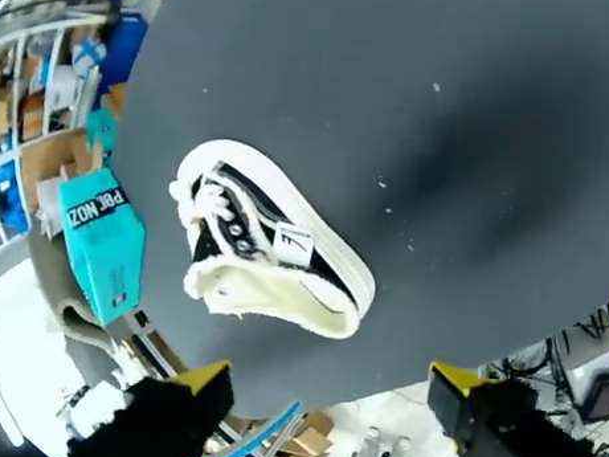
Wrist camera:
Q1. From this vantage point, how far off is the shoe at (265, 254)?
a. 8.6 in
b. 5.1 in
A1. a

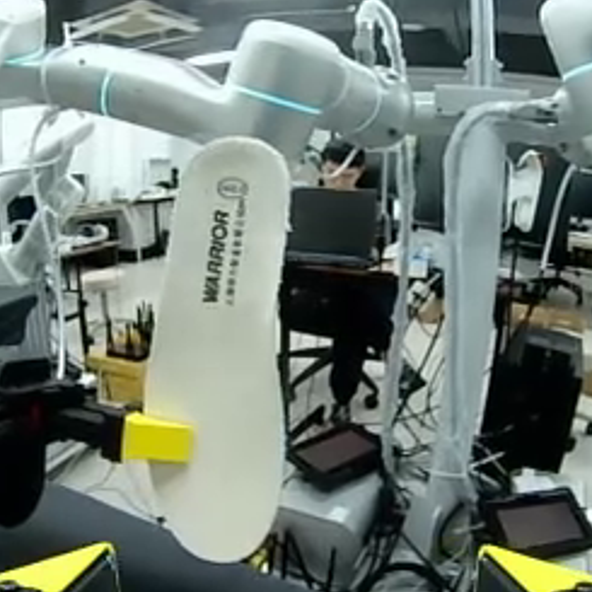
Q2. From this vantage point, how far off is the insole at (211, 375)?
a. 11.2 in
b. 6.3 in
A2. a

